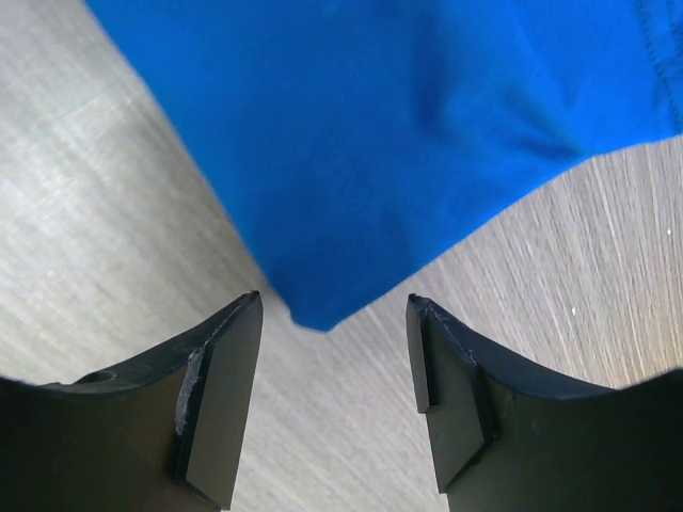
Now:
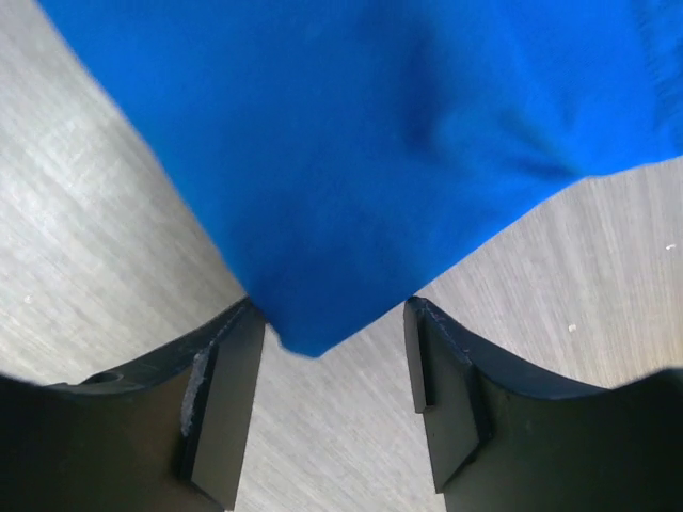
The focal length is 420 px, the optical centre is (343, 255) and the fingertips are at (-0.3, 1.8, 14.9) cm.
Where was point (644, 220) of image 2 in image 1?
[645, 204]
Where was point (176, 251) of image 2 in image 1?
[194, 227]
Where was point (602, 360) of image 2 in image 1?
[605, 343]
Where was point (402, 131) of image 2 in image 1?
[413, 111]
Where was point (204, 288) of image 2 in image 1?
[219, 265]
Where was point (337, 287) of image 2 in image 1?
[348, 263]
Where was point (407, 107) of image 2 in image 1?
[417, 87]
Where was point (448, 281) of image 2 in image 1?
[454, 259]
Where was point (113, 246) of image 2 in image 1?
[133, 222]
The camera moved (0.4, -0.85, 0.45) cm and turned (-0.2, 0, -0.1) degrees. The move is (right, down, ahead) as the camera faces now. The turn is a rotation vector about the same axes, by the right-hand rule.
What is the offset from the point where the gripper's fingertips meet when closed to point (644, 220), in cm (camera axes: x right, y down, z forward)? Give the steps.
In image 1: (645, 204)
Lens distortion: small
With the camera's turn undone = (645, 204) rotated by (0.2, 0, 0.1) degrees = (645, 203)
Parallax in y = 203 - 220 = -17 px
Pixels from centre = 203 - 255 = -52 px
Depth = (focal length × move down - pixels from centre × move ahead) / parallax = (420 × (-0.85) - (-52) × 0.45) / (-17) = (-357 - (-23.4)) / (-17) = -333.6 / (-17) = 19.6 cm
Right of the camera ≈ 14.3 cm
Down from the camera ≈ -1.7 cm
Offset = (right, down, depth) - fingertips = (14.3, -1.7, 19.6) - (-0.3, 1.8, 14.9) = (14.6, -3.5, 4.7) cm
Would the fingertips close on that exact spot? no
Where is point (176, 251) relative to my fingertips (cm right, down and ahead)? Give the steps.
In image 1: (194, 227)
Lens distortion: small
With the camera's turn undone = (194, 227) rotated by (0.2, 0, 0.1) degrees = (194, 225)
Parallax in y = 225 - 251 = -26 px
Pixels from centre = 225 - 255 = -30 px
Depth = (focal length × move down - pixels from centre × move ahead) / parallax = (420 × (-0.85) - (-30) × 0.45) / (-26) = (-357 - (-13.5)) / (-26) = -343.5 / (-26) = 13.2 cm
Right of the camera = (x - centre x) × depth / focal length = (176 - 343) × 13.2 / 420 = -5.2 cm
Down from the camera = (y - centre y) × depth / focal length = (251 - 255) × 13.2 / 420 = -0.1 cm
Offset = (right, down, depth) - fingertips = (-5.2, -0.1, 13.2) - (-0.3, 1.8, 14.9) = (-4.9, -1.9, -1.7) cm
Would the fingertips close on that exact spot? no
